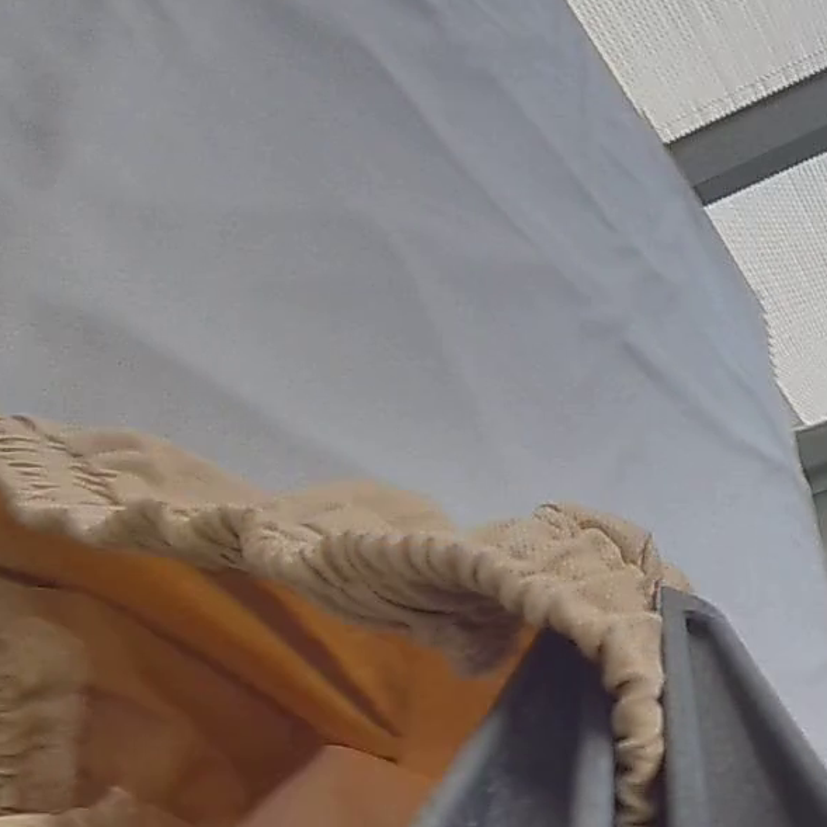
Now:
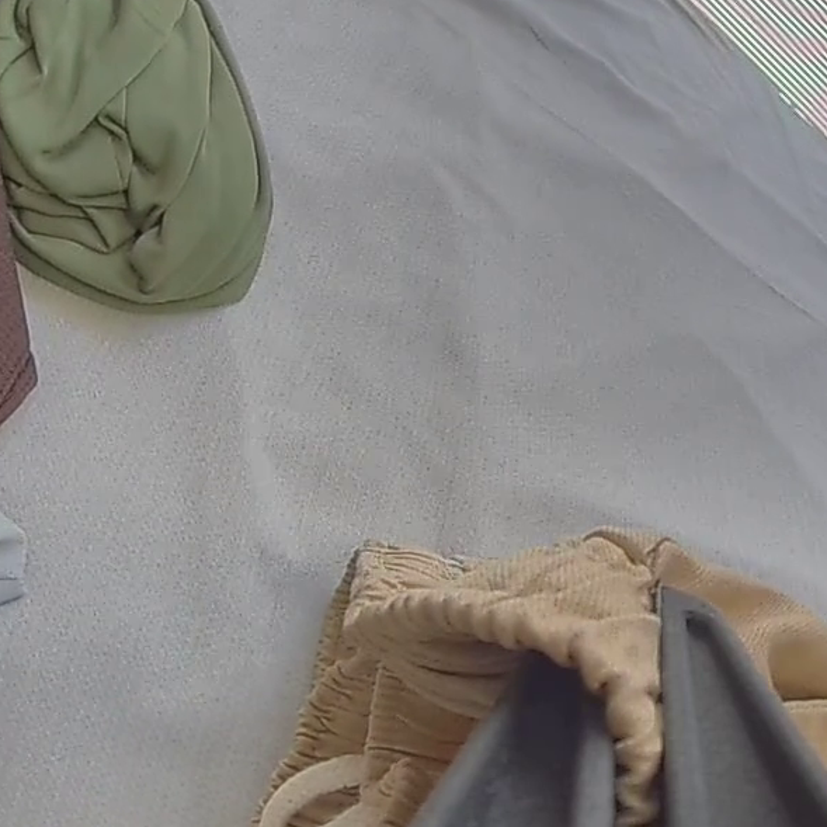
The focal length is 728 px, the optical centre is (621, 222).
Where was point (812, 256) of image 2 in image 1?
[566, 195]
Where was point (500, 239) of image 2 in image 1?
[157, 52]
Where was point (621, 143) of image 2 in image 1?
[364, 16]
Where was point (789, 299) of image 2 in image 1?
[518, 225]
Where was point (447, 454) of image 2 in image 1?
out of view
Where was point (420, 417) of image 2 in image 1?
out of view
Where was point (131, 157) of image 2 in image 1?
out of view
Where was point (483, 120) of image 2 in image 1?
out of view
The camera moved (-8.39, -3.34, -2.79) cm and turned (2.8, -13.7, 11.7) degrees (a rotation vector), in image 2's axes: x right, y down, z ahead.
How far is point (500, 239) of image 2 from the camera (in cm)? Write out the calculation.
Same point in image 1: (157, 52)
Lens distortion: too large to triangulate
Estimated depth ≈ 36.3 cm
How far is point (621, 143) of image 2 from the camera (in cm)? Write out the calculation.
Same point in image 1: (364, 16)
Lens distortion: too large to triangulate
Estimated depth ≈ 55.1 cm
